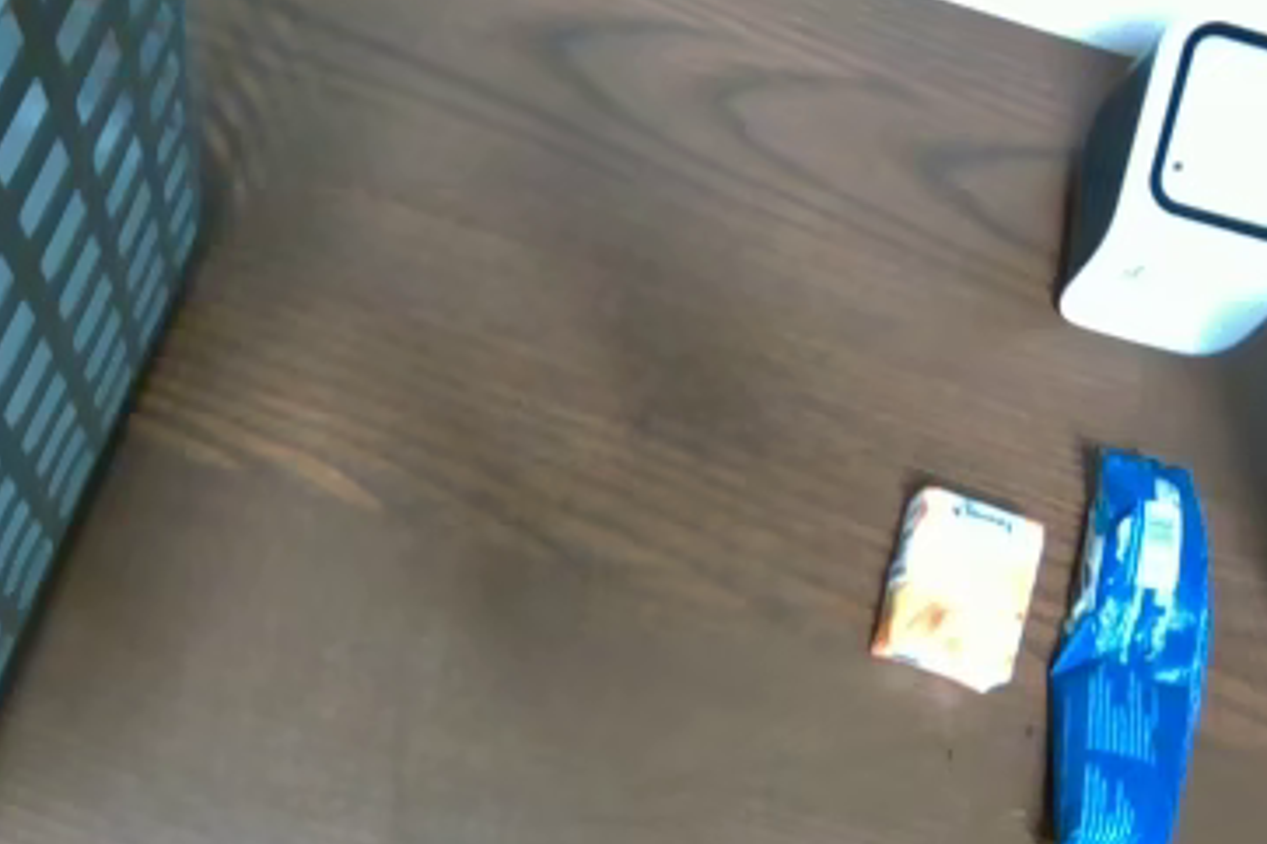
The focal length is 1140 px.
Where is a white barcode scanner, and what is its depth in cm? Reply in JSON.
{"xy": [1209, 145], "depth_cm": 48.3}
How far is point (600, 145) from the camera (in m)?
0.538
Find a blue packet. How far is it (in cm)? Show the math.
Position in the image: (1139, 625)
Edges: (1056, 664), (1203, 697)
Size in the image = sqrt((1203 - 1056)^2 + (697 - 664)^2) = 151 px
Physical size ≈ 5.9 cm
Distance from the camera = focal length * physical size / size in the image = 1140 * 5.9 / 151 = 44.5 cm
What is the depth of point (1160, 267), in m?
0.492
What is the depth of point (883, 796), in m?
0.471
